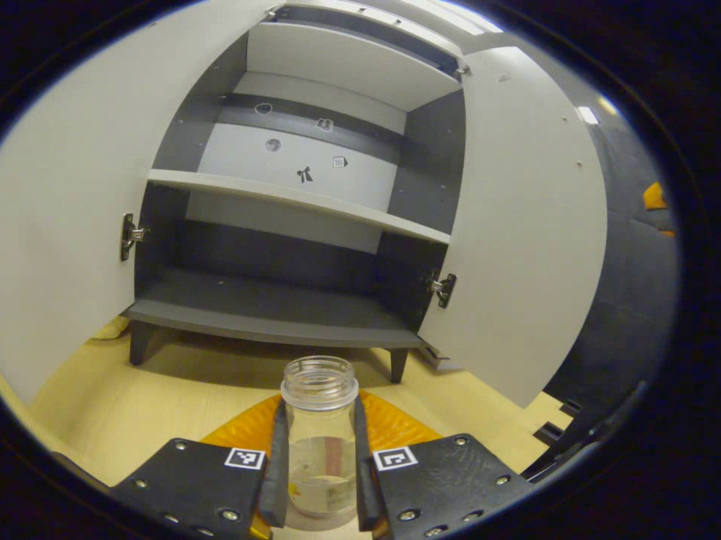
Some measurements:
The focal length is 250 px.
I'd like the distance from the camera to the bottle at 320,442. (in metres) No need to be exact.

0.08 m.

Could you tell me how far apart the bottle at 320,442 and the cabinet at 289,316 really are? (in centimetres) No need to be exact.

32 cm.

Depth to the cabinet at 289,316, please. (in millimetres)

381 mm.

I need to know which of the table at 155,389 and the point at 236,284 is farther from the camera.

The point at 236,284.

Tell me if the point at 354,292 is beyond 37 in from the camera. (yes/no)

No.

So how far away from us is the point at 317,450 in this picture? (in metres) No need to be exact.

0.07 m.

